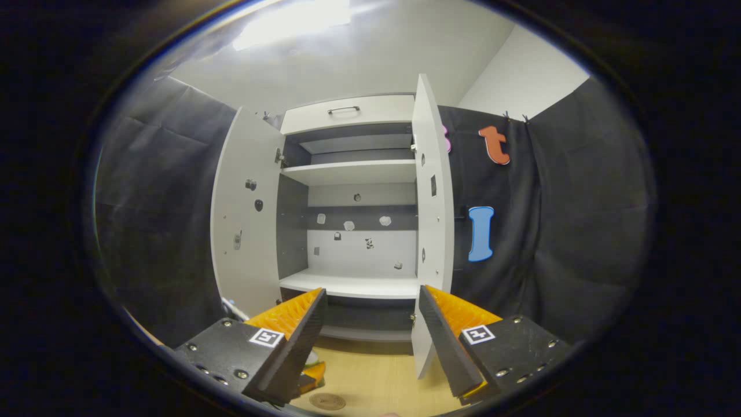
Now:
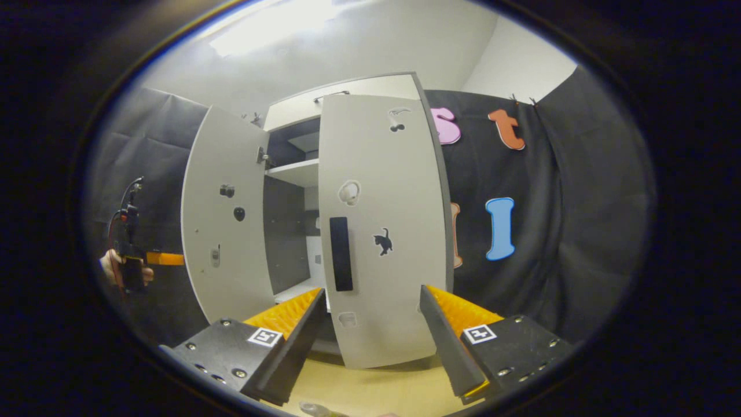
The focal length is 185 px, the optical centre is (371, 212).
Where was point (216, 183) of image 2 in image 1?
[242, 177]
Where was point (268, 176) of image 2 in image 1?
[282, 175]
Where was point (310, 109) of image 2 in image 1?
[324, 119]
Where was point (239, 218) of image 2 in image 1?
[258, 208]
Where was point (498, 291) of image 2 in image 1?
[475, 291]
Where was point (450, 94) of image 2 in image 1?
[446, 110]
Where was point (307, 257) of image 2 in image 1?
[307, 248]
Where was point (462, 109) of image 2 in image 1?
[455, 124]
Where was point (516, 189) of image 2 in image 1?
[497, 200]
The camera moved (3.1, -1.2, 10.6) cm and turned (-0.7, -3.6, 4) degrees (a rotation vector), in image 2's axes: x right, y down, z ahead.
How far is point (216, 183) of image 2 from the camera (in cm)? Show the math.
Same point in image 1: (242, 177)
Lens distortion: too large to triangulate
Depth ≈ 30.0 cm
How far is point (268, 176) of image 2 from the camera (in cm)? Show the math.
Same point in image 1: (282, 175)
Lens distortion: too large to triangulate
Depth ≈ 50.4 cm
